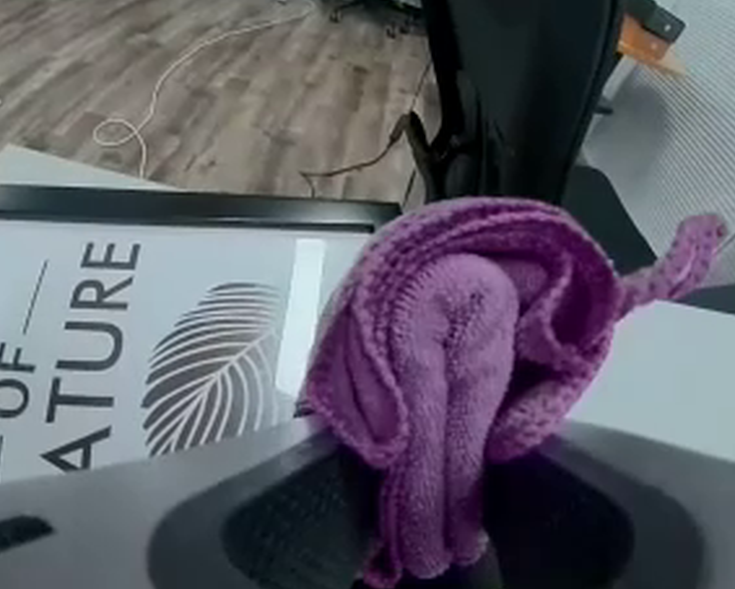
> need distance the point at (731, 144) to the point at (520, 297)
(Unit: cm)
Somewhere around 173.7 cm.
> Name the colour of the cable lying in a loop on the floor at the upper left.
The cable is white.
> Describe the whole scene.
A bunched purple cloth is held at the gripper in the foreground, above a white surface. To the left lies a framed print with large dark lettering and a leaf design. Behind them are a black chair and a wood-look floor with a white cable running across it.
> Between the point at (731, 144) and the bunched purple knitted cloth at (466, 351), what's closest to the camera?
The closer one is the bunched purple knitted cloth at (466, 351).
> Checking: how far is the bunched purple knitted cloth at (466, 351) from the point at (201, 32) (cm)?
Estimated: 228.4 cm.
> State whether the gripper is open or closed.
The gripper appears to be closed on what it is holding, though its fingertips are partly hidden.
